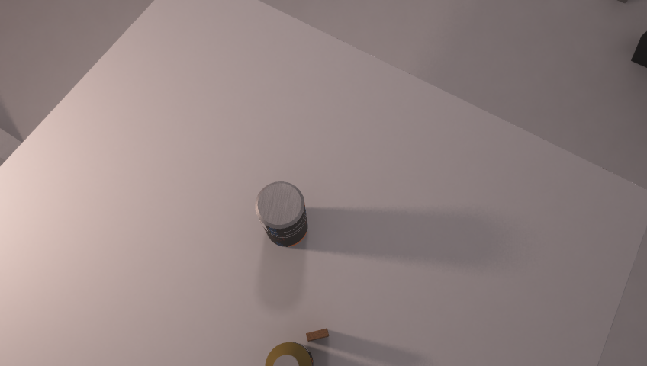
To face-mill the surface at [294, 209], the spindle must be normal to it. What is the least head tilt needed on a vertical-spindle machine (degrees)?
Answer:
0
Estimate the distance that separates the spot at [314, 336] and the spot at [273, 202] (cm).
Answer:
19
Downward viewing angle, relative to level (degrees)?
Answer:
70
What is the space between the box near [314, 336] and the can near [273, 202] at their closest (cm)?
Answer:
13
